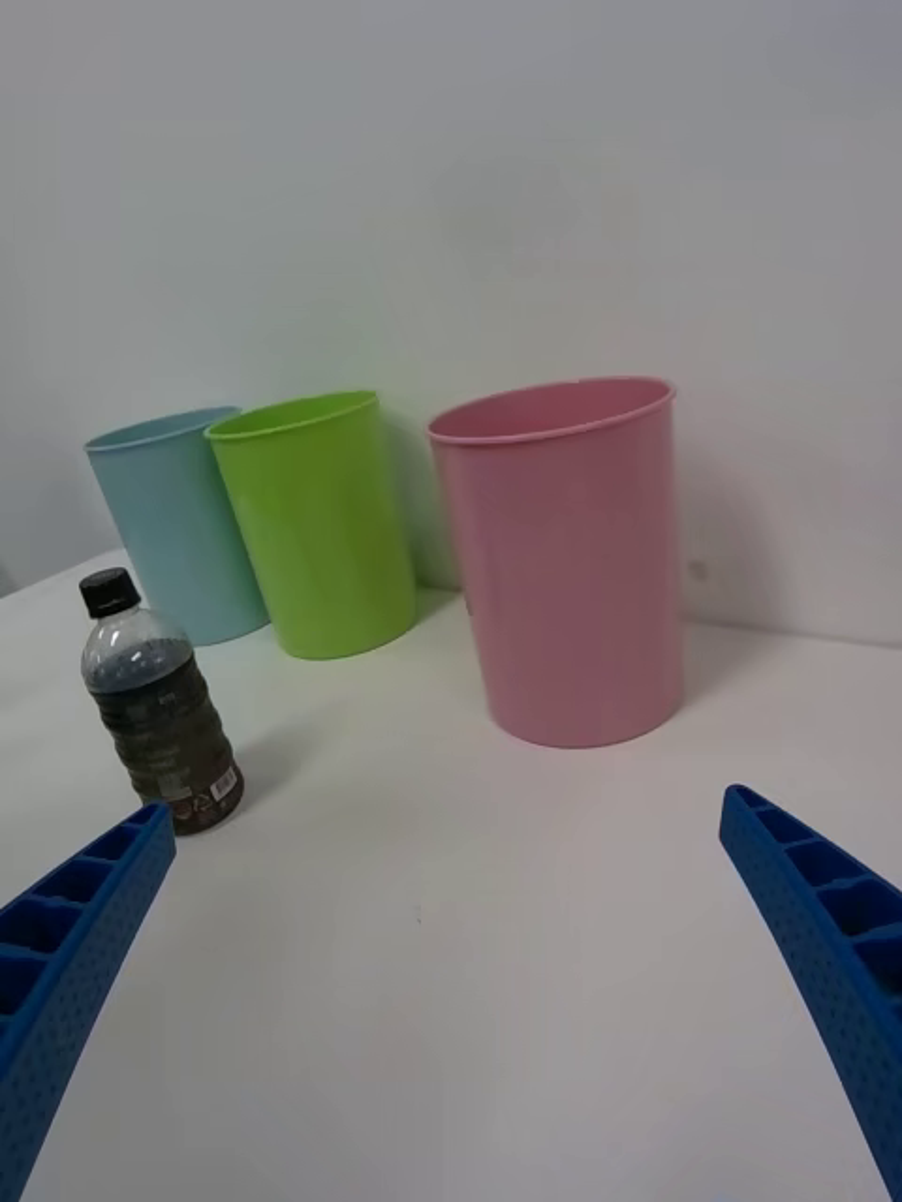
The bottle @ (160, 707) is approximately 0.066 m in width.
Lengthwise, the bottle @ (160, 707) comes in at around 0.187 m.
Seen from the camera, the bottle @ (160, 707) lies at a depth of 0.463 m.
